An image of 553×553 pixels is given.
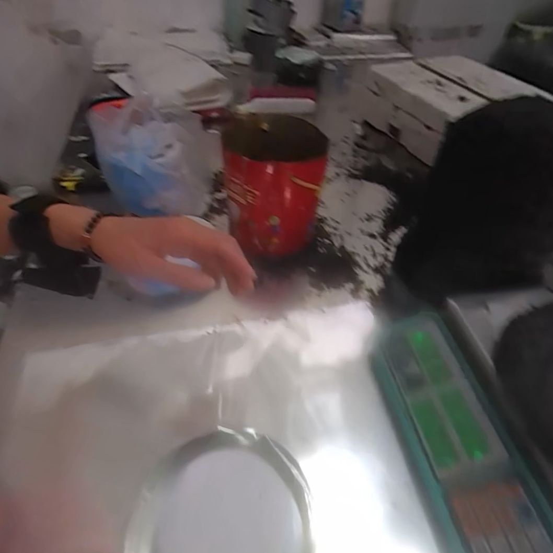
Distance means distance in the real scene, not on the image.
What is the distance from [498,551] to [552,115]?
533mm

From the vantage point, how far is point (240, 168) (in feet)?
1.759

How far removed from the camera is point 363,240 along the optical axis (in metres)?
0.688

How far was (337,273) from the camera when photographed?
2.051 feet

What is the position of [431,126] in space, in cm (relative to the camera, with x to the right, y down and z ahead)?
(33.6, -32.3, 78.5)

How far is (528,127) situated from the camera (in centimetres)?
48.3

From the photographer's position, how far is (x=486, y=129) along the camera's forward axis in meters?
0.504

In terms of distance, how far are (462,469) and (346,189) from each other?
553 mm

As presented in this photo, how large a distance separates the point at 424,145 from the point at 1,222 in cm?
82.7

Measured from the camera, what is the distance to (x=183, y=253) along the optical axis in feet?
1.014

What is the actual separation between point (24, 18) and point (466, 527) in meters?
1.807

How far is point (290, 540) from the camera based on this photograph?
33.6cm

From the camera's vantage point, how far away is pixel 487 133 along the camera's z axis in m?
0.504

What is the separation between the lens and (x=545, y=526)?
1.063 ft

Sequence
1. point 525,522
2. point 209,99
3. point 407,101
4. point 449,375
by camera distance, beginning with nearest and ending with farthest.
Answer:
point 525,522, point 449,375, point 407,101, point 209,99

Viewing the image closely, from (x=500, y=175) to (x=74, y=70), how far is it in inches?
59.82

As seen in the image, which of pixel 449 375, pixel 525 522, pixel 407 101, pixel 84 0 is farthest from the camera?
pixel 84 0

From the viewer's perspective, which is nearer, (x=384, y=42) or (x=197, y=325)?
(x=197, y=325)

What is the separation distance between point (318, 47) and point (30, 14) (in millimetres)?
1012

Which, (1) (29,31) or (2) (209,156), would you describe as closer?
(2) (209,156)

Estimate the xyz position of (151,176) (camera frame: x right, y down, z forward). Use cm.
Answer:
(-20.1, -16.0, 58.3)

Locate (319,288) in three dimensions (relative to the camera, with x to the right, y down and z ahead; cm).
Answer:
(7.2, 2.1, 60.6)

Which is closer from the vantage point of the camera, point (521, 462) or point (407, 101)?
point (521, 462)
